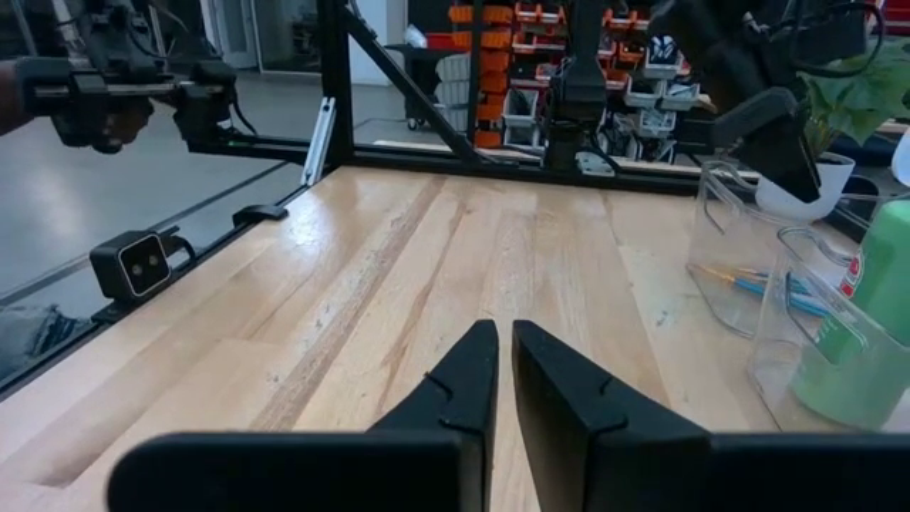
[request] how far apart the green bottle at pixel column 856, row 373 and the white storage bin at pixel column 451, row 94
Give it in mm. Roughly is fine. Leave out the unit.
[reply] 2803
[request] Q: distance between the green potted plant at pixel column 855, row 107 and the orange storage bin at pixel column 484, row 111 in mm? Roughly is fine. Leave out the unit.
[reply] 2420
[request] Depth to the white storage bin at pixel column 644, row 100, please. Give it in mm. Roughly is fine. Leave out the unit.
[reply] 2110
